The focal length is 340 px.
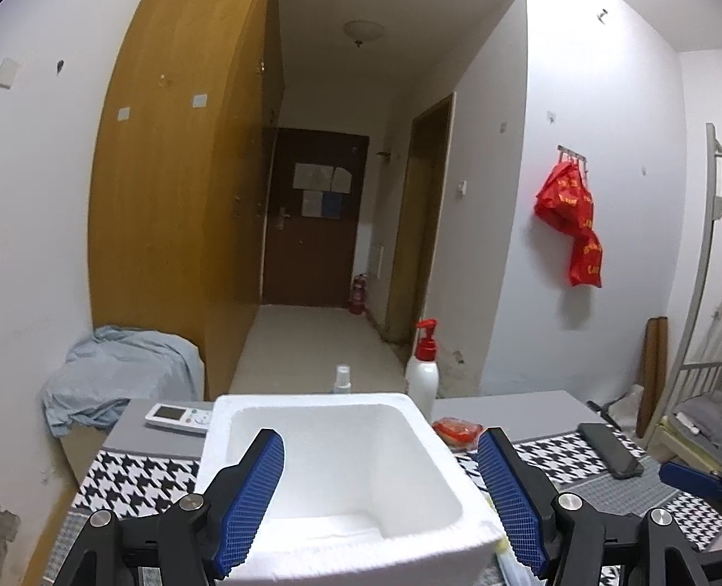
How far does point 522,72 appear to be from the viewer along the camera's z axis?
1249mm

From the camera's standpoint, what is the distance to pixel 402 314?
3.002 metres

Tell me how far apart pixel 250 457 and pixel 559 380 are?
1947 mm

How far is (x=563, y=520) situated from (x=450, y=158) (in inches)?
87.31

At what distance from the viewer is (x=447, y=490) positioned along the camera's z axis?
0.185m

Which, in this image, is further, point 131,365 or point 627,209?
point 627,209

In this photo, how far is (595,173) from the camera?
1385 mm

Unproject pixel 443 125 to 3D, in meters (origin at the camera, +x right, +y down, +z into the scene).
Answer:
(0.574, -1.242, 2.239)

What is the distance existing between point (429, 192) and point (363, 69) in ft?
4.950

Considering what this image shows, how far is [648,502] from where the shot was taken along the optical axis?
1.000 ft

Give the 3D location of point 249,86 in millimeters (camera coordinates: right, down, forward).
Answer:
(-612, -1145, 1552)

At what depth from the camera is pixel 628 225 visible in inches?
58.83

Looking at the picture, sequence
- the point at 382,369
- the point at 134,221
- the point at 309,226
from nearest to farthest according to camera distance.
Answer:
the point at 134,221, the point at 382,369, the point at 309,226

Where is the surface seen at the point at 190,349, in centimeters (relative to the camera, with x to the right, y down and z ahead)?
(-70.5, 21.2, 127.0)

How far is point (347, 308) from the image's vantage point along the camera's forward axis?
4049 mm

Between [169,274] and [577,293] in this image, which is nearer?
[169,274]

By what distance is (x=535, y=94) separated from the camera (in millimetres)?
1246

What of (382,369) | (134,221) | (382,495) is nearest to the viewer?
(382,495)

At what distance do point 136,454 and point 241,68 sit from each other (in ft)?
5.272

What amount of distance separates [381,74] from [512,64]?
195.9 centimetres

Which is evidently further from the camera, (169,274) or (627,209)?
(627,209)

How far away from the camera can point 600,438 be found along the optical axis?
18.55 inches

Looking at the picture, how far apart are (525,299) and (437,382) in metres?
1.231
